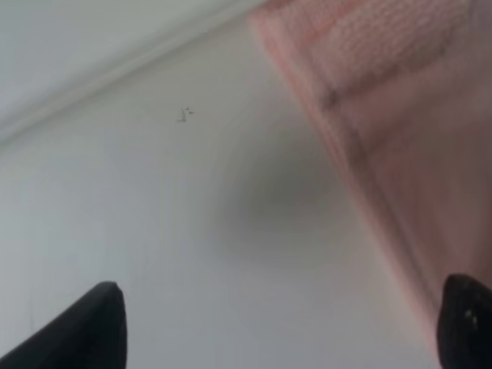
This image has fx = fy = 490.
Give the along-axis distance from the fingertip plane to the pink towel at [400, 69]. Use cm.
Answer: 4.0 cm
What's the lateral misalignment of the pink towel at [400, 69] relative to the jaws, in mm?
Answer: right 36 mm
